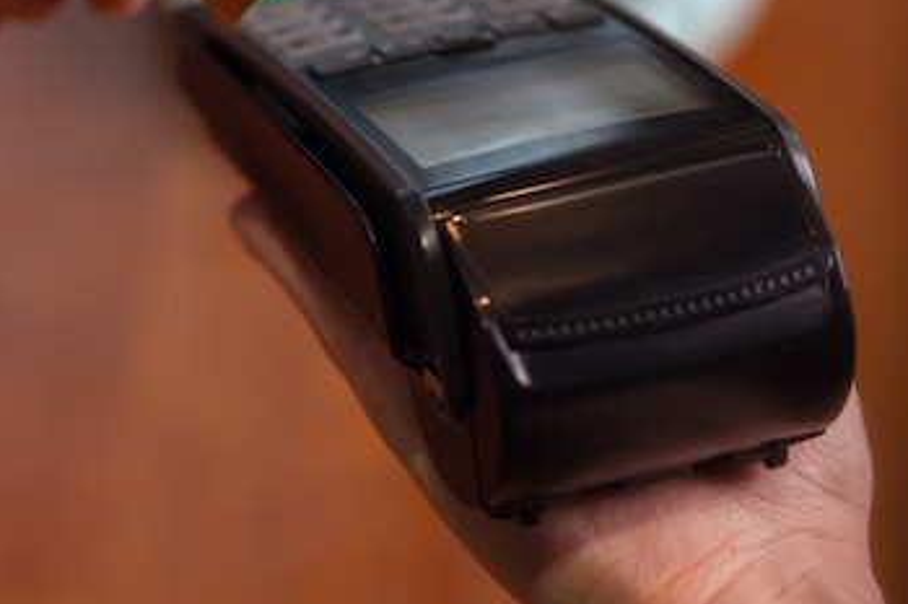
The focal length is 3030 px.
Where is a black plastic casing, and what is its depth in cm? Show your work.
Pixel: (553, 255)
Opposite edges: (185, 63), (844, 400)
Size in the image = √((844 - 185)² + (400 - 63)²) = 740 px
Physical size ≈ 15.6 cm
Depth = focal length · physical size / size in the image = 3030 · 15.6 / 740 = 63.9 cm
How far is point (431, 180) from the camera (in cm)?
64.1
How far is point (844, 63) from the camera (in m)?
0.95
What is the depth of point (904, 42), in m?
0.96
